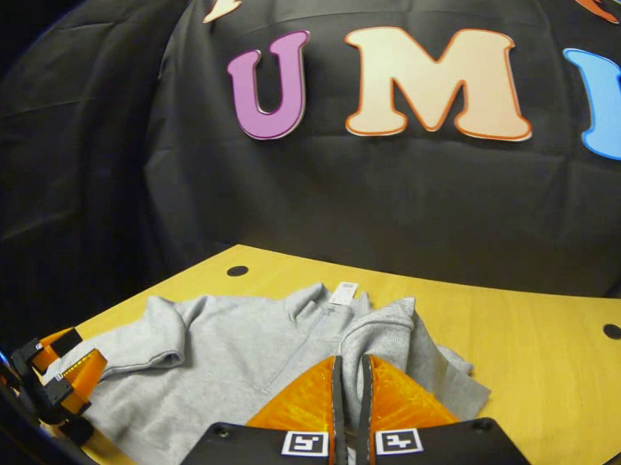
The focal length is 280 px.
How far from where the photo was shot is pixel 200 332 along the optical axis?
1.376 feet

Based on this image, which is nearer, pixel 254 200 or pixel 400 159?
pixel 400 159

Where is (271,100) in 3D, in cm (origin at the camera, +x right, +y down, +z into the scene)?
(-11.3, -37.9, 60.9)

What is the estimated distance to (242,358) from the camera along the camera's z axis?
0.364m

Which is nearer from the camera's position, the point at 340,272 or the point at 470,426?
the point at 470,426

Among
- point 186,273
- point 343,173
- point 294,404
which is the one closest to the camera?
point 294,404

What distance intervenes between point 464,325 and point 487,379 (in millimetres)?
139

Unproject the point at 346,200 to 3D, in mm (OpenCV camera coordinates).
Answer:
(80, -83, 608)

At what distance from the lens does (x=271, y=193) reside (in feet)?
2.357

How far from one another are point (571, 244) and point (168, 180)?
1.219 m

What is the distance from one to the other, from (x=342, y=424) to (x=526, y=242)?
21.73 inches

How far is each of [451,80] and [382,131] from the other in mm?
193

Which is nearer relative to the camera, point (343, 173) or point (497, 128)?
point (497, 128)

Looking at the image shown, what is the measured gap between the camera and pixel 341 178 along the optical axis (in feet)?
1.945

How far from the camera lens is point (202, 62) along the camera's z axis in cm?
67.3

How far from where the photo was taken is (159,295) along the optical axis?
0.577m

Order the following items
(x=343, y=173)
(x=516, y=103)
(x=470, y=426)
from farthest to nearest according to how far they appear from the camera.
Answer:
1. (x=343, y=173)
2. (x=516, y=103)
3. (x=470, y=426)

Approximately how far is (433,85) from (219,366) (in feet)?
2.199

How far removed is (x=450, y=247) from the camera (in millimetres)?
514

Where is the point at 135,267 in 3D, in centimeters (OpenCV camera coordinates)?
(-74.5, 15.6, 94.5)

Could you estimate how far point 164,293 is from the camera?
1.933 ft

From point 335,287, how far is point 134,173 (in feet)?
2.958

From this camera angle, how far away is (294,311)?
1.541ft
